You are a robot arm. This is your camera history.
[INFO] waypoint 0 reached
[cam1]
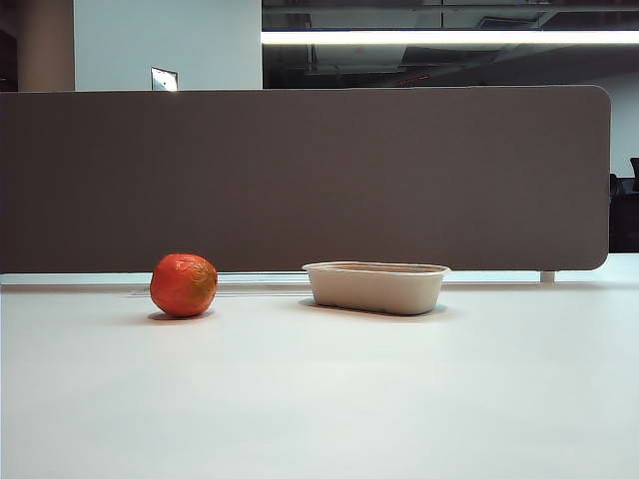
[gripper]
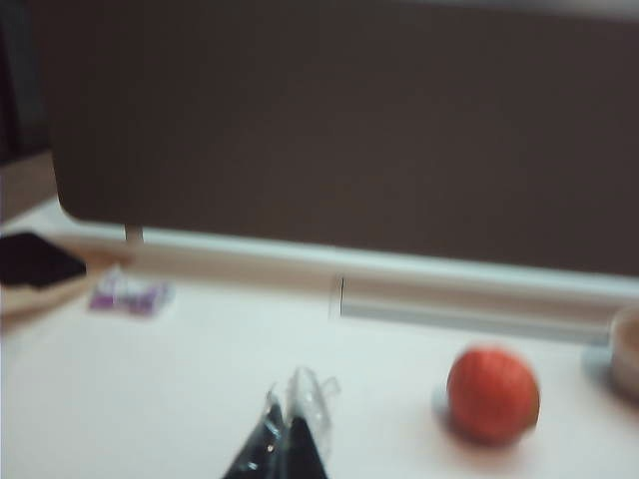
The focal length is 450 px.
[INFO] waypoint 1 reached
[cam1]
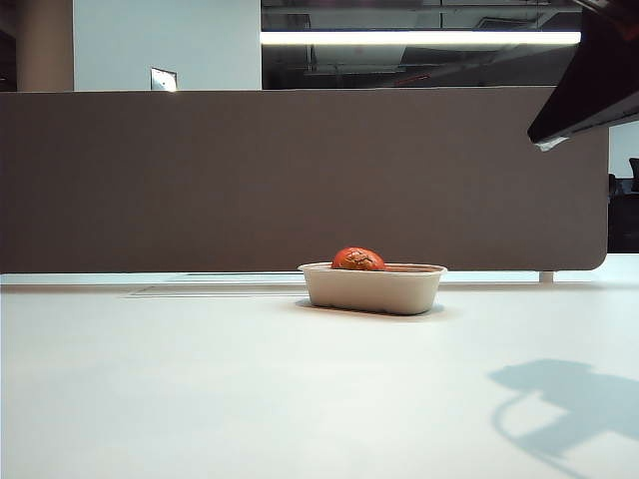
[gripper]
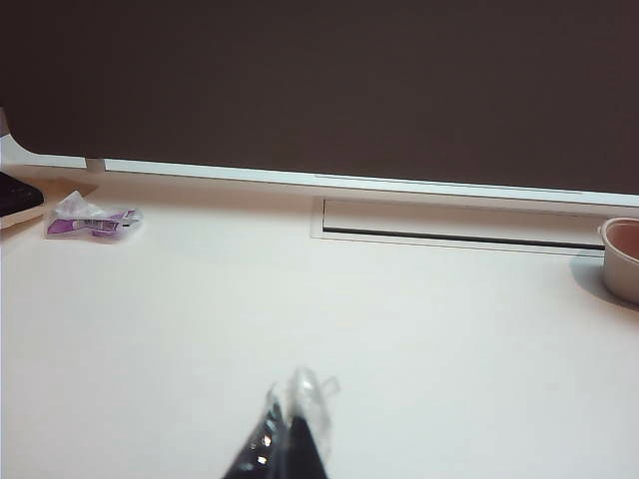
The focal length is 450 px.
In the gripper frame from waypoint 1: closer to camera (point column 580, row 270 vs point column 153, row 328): point column 153, row 328
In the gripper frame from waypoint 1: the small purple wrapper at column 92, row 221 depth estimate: 48.0 cm
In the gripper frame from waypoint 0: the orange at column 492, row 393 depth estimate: 35.5 cm
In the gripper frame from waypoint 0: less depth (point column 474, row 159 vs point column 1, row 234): point column 474, row 159
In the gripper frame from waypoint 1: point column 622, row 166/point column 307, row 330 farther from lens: point column 622, row 166
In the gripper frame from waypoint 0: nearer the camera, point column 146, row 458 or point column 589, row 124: point column 146, row 458
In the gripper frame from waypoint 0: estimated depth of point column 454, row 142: 57.4 cm
